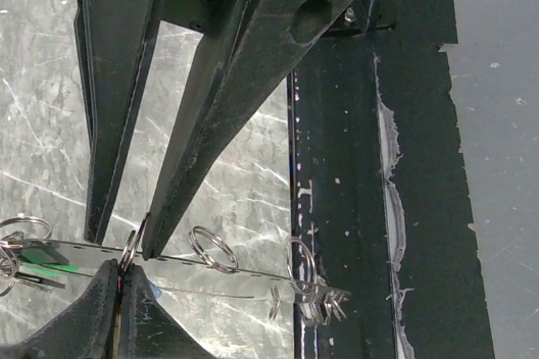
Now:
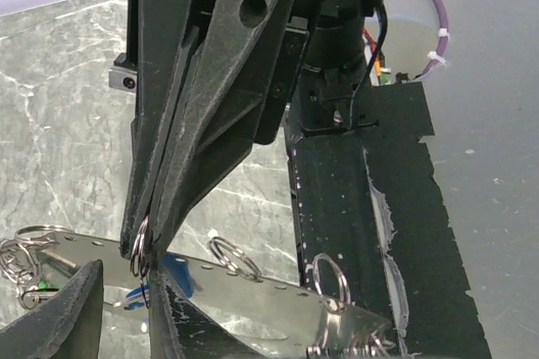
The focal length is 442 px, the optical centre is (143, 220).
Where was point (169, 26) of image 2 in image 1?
moved
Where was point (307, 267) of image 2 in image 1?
[300, 192]
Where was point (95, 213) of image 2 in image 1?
[62, 120]
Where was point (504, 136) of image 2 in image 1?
[537, 48]
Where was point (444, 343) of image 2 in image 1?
[438, 278]
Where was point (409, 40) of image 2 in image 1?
out of view
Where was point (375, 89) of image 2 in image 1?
out of view
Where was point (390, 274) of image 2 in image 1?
[390, 203]
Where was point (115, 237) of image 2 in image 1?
[86, 149]
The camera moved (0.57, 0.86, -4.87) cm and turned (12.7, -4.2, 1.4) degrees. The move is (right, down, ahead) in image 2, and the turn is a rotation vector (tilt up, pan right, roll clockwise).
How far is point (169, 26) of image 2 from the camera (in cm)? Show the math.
Match in image 1: it moved, so can't triangulate
Depth ≈ 13.5 cm
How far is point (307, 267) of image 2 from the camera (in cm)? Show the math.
Match in image 1: (300, 192)
Lens distortion: small
Without the rotation = (300, 192) rotated by (-12.7, 4.2, -1.4) degrees = (340, 287)
Shift in x = 340 - 307 = 33 px
Pixels from centre = 340 - 143 = 197 px
Depth = (focal length · move right - pixels from centre · move ahead) / shift = (442 · 0.57 - 197 · (-4.87)) / 33 = (251.94 - (-959.39)) / 33 = 1211.33 / 33 = 36.7 cm
